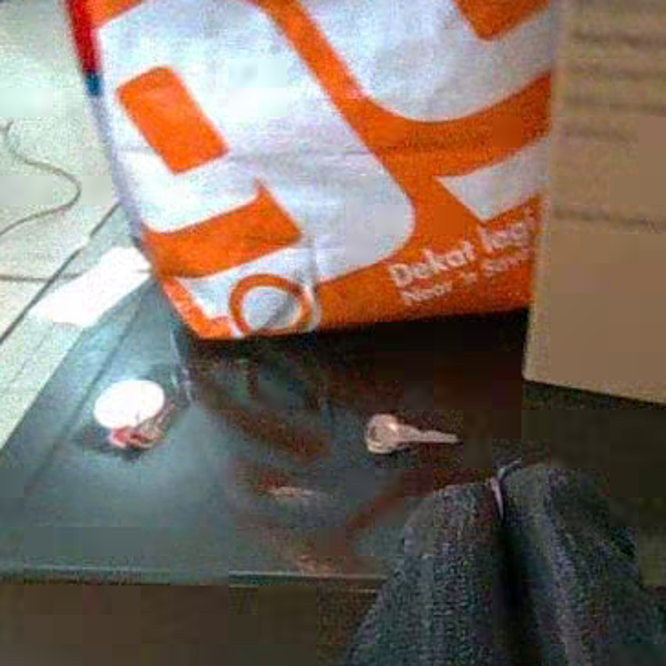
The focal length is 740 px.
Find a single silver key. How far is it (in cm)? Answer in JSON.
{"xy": [408, 434], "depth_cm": 44.1}
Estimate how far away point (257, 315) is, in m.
0.499
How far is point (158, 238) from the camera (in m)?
0.489
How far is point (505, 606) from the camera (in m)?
0.072
